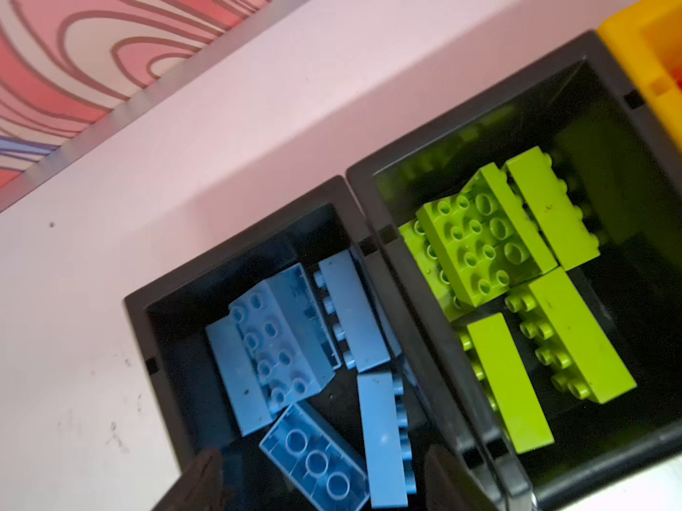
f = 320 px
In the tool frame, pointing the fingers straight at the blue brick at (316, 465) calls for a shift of 0.1 inches to the left and 3.5 inches down.
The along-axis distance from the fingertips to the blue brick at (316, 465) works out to 2.6 inches.
